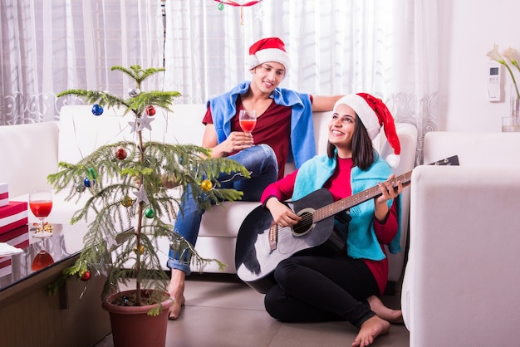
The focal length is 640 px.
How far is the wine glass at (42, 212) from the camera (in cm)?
220.5
